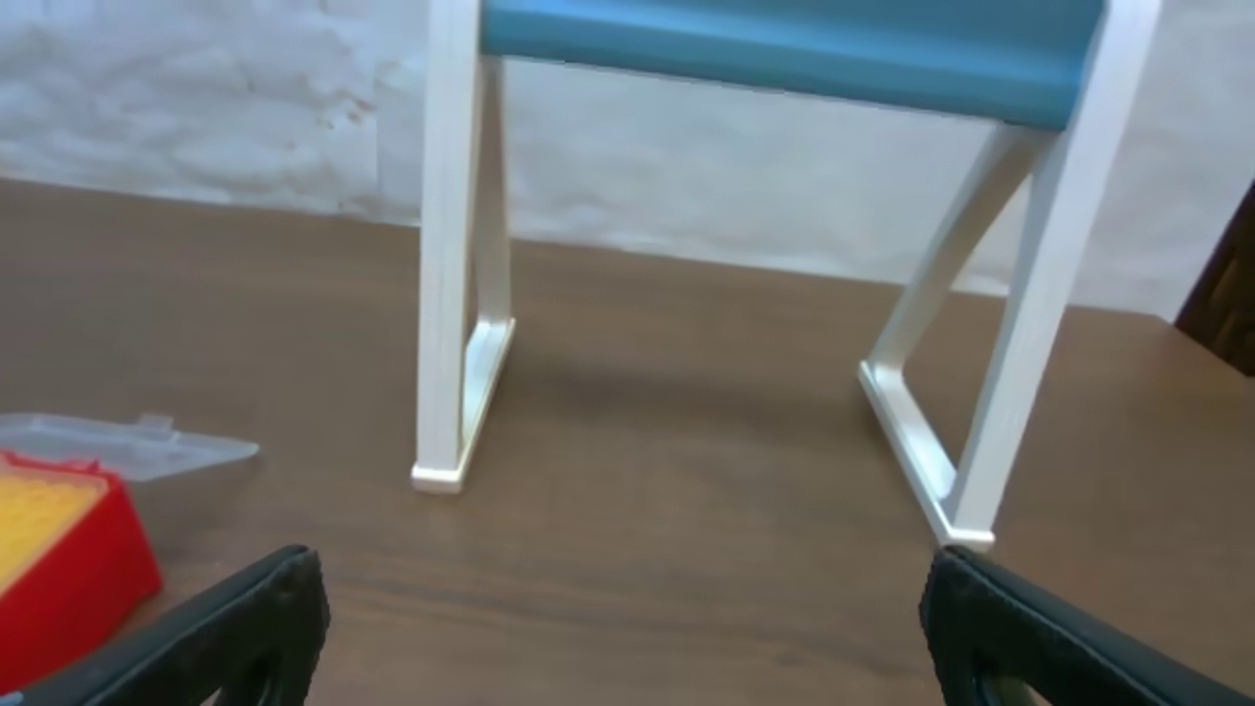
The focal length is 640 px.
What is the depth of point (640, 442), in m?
0.39
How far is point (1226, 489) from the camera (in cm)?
41.8
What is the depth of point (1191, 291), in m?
0.65
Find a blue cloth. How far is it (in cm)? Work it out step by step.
Location: (969, 57)
Edges: (575, 64), (1083, 64)
Span in pixels = 1083 − 575 = 508 px
Actual span ≈ 21.9 cm
Depth = focal length × actual span ÷ span in pixels = 640 × 21.9 ÷ 508 = 27.6 cm
